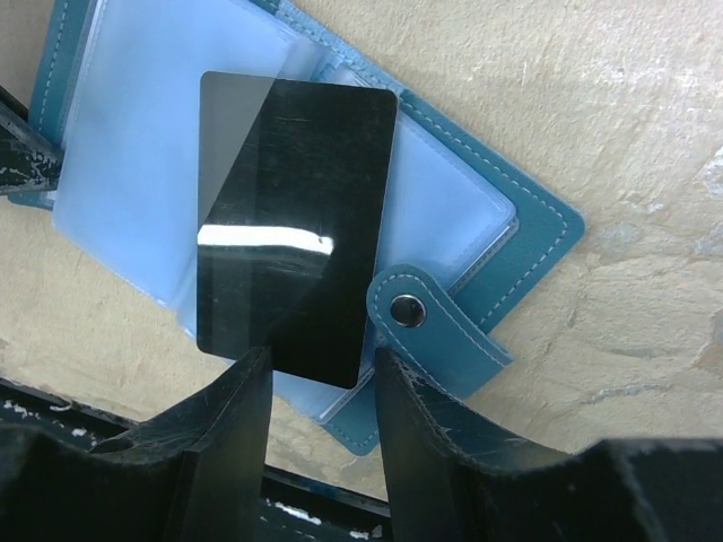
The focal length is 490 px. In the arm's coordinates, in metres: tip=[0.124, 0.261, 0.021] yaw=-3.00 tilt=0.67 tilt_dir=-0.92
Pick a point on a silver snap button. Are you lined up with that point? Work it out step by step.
Silver snap button: pixel (407, 309)
Spot straight below the gripper: (322, 363)
Gap right in the picture: about 0.026 m
Gap up in the picture: about 0.021 m
Picture right, in the arm's axes = (cos(yaw), sin(yaw)) = (cos(-3.00), sin(-3.00)) = (-0.990, -0.141)
Picture up, in the arm's axes = (-sin(yaw), cos(yaw)) = (0.141, -0.990)
Move = gap right * picture right + gap up * picture up = 0.026 * (-0.990, -0.141) + 0.021 * (0.141, -0.990) = (-0.023, -0.024) m
Goal = tip + move = (0.124, 0.261) + (-0.023, -0.024) = (0.101, 0.237) m
Distance to move = sqrt((-0.023)^2 + (-0.024)^2) = 0.033 m
Lined up (within 0.02 m)? 0.033 >= 0.02, so no
